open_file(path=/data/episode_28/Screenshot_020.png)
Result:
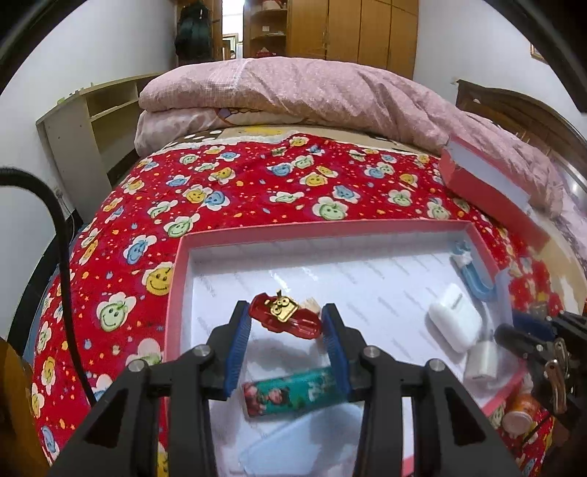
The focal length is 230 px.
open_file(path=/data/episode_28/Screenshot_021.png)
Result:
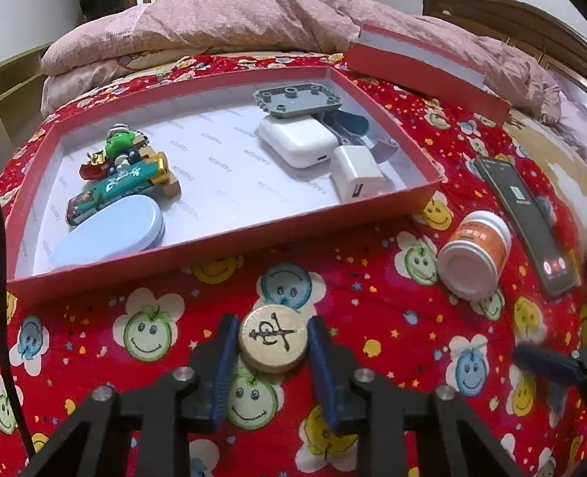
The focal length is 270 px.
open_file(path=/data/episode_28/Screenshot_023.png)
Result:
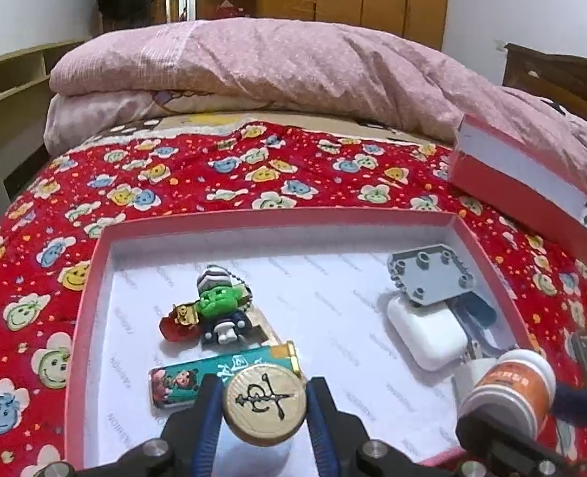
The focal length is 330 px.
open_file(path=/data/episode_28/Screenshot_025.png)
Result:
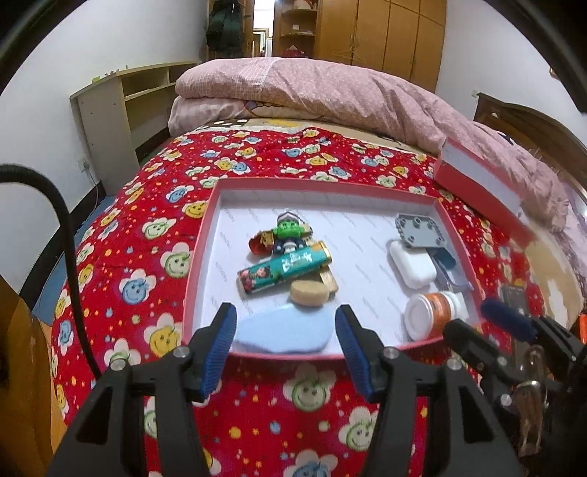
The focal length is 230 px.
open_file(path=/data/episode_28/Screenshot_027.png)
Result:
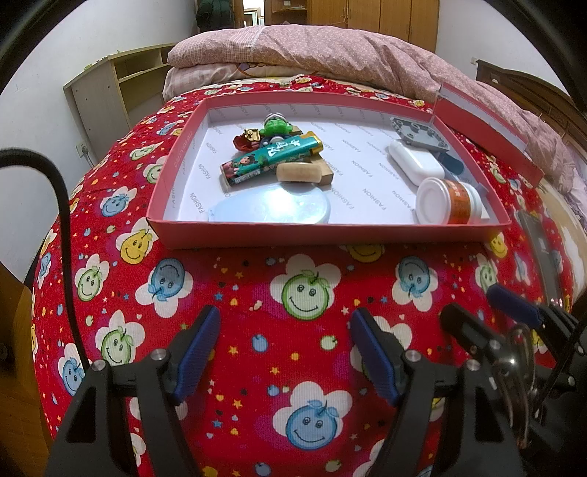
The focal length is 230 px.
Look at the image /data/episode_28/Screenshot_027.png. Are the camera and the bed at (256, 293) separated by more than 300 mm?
No
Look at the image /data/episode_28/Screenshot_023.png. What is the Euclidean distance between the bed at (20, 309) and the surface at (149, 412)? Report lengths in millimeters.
Approximately 130 mm
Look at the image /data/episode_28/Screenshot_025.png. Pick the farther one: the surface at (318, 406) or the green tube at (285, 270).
The green tube at (285, 270)
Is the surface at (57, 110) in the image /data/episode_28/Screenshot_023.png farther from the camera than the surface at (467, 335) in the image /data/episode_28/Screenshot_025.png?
Yes
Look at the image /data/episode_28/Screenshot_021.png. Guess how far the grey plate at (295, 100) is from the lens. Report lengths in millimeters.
Approximately 200 mm
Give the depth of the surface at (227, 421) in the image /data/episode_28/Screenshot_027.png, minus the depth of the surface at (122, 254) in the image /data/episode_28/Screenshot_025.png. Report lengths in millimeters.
-107 mm
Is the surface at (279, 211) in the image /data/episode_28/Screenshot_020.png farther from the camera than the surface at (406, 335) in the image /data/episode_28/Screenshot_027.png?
Yes
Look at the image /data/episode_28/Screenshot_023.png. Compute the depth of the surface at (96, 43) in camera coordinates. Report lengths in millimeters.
Approximately 576 mm
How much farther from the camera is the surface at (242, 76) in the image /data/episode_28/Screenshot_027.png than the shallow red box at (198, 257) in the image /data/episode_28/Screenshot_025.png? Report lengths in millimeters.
347 mm
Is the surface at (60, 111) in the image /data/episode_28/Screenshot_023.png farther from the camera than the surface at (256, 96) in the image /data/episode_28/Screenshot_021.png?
Yes
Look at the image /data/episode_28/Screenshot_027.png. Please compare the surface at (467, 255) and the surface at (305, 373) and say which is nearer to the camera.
The surface at (305, 373)
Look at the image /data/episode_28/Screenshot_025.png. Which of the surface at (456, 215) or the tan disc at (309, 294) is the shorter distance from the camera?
The tan disc at (309, 294)
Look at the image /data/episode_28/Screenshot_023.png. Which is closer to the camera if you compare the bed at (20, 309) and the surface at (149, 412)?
The surface at (149, 412)
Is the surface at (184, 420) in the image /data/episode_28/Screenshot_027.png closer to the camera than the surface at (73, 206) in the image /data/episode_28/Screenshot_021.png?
Yes
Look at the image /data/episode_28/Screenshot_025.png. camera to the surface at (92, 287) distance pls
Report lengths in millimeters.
Approximately 171 mm
